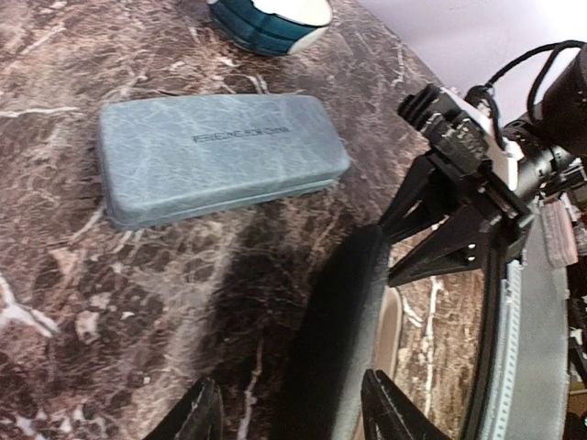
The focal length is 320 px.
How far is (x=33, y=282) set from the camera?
0.402 ft

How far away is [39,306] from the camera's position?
0.12 meters

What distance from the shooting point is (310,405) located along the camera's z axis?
125 mm

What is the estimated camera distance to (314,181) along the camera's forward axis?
0.21 meters

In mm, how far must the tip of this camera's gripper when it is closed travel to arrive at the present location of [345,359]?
46

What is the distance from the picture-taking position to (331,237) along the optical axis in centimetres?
23.2

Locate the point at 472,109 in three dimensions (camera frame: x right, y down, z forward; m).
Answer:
(0.089, -0.053, 0.125)

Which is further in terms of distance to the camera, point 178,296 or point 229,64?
point 229,64

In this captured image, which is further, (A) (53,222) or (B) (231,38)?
(B) (231,38)

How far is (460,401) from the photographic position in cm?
24.9

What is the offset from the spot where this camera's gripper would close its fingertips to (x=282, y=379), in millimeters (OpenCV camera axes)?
(-4, 41, 82)

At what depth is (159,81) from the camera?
0.20 m

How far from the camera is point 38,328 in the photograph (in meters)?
0.12

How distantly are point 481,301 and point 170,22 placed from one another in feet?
1.46

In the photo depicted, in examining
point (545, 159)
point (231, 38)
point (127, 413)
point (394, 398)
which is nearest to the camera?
point (394, 398)

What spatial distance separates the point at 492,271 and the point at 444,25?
0.48 m

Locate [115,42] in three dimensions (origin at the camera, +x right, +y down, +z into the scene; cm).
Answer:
(-13.2, -13.8, 19.2)

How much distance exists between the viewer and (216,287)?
6.91 inches

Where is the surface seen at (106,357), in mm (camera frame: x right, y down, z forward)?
(-90, 69, 131)

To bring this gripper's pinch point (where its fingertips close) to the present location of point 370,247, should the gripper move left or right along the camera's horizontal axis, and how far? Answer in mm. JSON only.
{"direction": "right", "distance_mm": 44}

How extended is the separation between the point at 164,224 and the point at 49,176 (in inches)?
2.98

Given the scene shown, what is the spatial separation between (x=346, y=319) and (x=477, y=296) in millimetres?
269

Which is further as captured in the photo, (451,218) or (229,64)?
(229,64)

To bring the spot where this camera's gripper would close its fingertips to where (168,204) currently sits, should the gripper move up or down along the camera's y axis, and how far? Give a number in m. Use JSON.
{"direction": "up", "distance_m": 0.062}

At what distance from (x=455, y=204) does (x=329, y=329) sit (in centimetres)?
14.0

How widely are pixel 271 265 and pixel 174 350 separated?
0.08m

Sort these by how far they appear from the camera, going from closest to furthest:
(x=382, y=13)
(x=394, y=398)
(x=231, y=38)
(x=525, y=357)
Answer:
1. (x=394, y=398)
2. (x=231, y=38)
3. (x=525, y=357)
4. (x=382, y=13)
